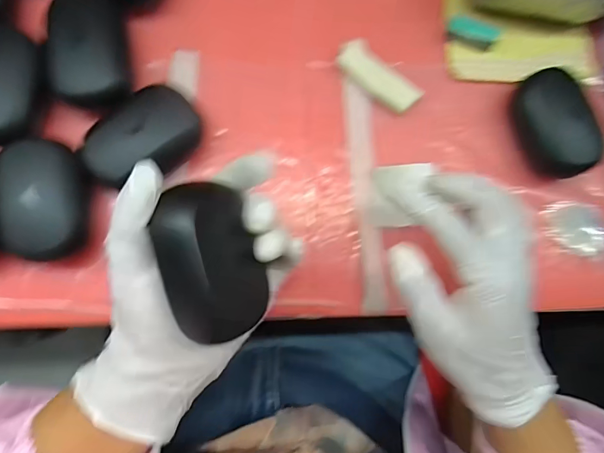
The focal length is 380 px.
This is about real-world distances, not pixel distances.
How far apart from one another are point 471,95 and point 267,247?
22.1 centimetres

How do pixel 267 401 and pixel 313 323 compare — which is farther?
pixel 313 323

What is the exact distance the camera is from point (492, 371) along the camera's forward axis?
0.213 m

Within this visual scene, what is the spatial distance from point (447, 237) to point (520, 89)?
17.1cm

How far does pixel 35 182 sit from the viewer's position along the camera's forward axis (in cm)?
25.3

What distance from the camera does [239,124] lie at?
30.3 centimetres

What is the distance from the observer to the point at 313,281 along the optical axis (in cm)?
29.4

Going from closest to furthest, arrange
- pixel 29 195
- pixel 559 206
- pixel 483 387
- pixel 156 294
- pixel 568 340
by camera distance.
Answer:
pixel 156 294, pixel 483 387, pixel 29 195, pixel 559 206, pixel 568 340

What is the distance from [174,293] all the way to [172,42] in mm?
215

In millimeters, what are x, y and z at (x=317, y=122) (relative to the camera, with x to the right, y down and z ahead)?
(12, -84, 307)

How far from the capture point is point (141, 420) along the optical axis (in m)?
0.206

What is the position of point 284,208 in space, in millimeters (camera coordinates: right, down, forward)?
(-14, -14, 294)

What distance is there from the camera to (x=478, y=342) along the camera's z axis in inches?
8.31

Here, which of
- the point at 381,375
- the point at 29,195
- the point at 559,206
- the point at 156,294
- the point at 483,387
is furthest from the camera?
the point at 381,375

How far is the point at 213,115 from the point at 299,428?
0.244 m

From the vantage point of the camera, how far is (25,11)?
27.4 centimetres

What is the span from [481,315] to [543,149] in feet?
0.541

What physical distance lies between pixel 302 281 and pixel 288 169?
88 millimetres

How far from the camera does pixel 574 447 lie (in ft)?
0.776

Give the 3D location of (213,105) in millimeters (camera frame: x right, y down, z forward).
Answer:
(-70, -96, 302)

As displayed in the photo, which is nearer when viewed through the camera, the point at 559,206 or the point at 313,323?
the point at 559,206

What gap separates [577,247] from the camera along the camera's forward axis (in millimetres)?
307

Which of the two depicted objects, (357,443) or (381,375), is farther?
(381,375)
